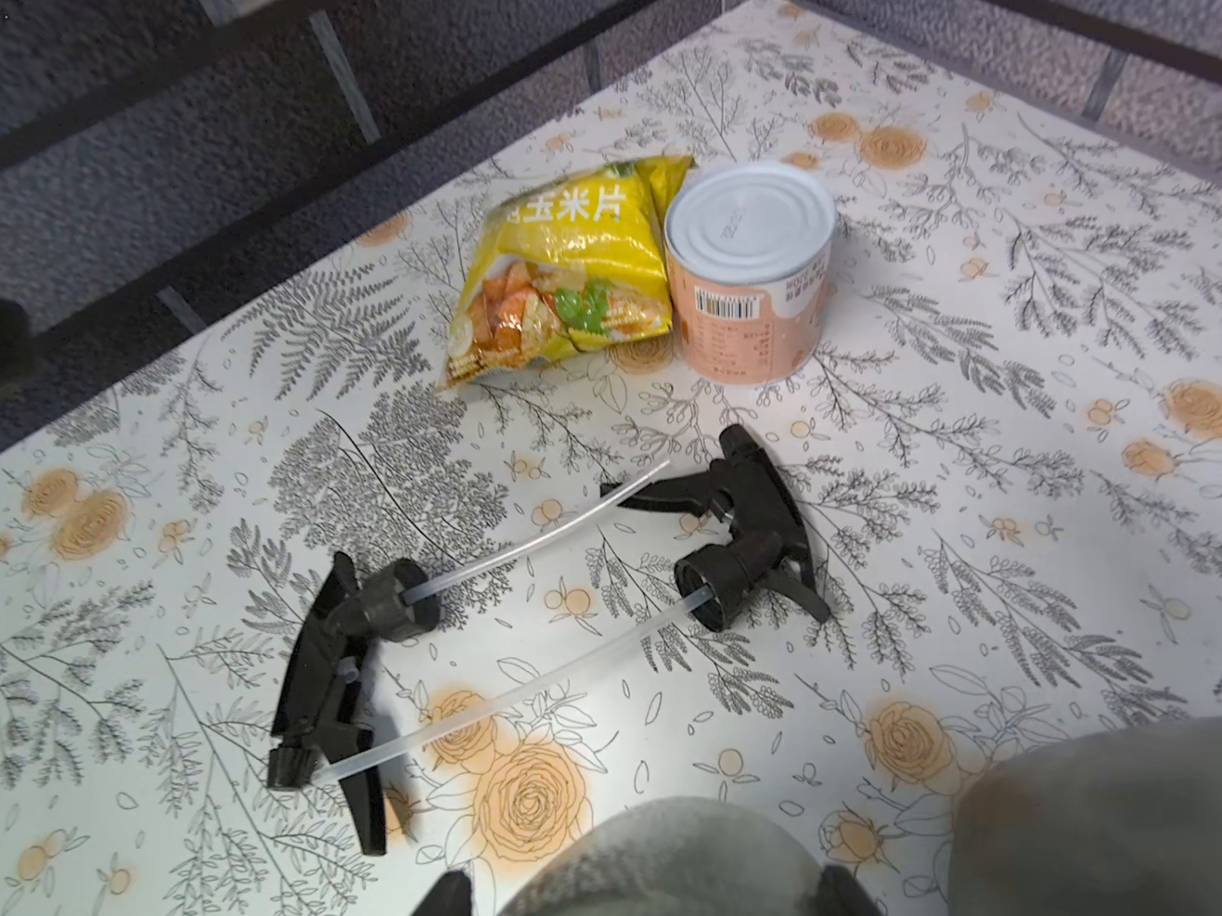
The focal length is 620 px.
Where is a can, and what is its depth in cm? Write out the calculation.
Pixel: (750, 217)
Endpoints: (668, 272), (826, 272)
Span in the image = 826 - 668 = 158 px
True span ≈ 6.8 cm
Depth = focal length · true span / span in the image = 620 · 6.8 / 158 = 26.7 cm
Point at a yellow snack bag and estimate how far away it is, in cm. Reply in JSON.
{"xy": [564, 287], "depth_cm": 29.6}
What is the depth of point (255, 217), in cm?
41.6
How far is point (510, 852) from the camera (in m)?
0.228
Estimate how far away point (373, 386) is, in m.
0.344
